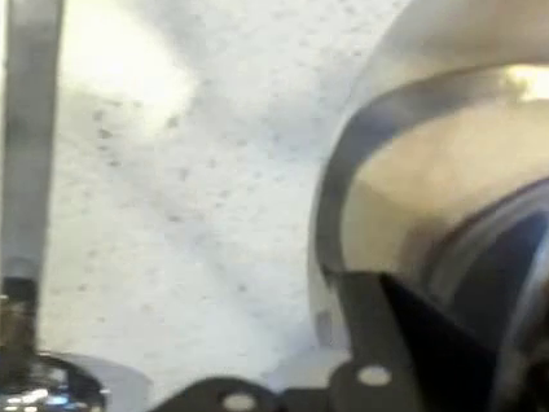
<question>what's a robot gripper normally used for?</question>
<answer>It's used to grasp and hold objects so the robot can move them.</answer>
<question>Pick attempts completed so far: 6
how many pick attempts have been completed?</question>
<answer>6 pick attempts have been completed so far.</answer>
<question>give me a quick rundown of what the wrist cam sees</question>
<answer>A pale speckled surface fills the middle, with a large shiny rounded metal object on the right. A long grey bar runs down the left side, with something shiny and rounded at the bottom-left corner. Dark gripper parts with light round fasteners show along the bottom, and the image is fairly blurry.</answer>
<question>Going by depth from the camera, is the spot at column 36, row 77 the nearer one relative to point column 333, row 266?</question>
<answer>no</answer>
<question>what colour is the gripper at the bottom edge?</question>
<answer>Mostly black.</answer>
